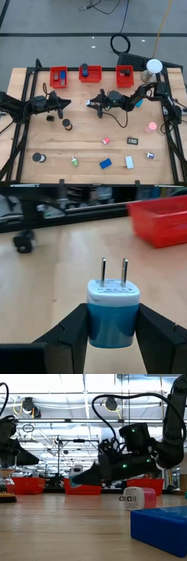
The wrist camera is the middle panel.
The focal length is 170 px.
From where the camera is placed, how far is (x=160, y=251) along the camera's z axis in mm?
278

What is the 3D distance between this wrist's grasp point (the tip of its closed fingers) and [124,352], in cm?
4.9

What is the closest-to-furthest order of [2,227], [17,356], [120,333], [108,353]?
[17,356]
[120,333]
[108,353]
[2,227]

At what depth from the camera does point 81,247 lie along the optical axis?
1.049 feet

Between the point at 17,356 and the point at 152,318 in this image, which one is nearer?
the point at 17,356

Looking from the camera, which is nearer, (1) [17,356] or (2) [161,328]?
(1) [17,356]

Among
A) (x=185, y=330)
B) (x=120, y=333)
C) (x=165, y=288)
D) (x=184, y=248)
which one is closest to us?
(x=185, y=330)

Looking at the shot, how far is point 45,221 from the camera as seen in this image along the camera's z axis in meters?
0.44

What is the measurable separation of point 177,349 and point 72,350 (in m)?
0.04

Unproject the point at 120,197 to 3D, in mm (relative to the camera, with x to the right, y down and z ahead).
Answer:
(312, -950, 1925)

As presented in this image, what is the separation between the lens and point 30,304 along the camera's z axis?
0.20 metres

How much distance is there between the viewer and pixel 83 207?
0.48 meters

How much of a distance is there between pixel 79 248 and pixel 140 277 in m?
0.14

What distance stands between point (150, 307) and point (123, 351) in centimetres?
6.0

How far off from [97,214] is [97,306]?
408 mm

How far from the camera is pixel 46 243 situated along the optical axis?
0.35 metres

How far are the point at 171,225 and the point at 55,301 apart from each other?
0.20 metres

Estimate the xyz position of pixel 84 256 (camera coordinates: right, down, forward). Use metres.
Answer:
(-0.015, -0.041, 0.287)

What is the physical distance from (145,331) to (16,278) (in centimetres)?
21.6

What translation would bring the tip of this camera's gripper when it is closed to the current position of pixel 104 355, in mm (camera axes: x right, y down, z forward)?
(-3, 41, 25)

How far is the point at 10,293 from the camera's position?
21.7 cm

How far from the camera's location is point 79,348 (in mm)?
73

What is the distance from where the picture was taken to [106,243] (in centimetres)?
32.3

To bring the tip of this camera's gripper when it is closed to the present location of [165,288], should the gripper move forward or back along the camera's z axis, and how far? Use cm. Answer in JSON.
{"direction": "forward", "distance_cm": 8.8}

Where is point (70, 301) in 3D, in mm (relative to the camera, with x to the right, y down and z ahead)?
(-27, 24, 194)

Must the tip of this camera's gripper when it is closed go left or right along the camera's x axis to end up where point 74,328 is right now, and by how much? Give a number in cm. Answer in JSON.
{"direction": "left", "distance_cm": 1.9}
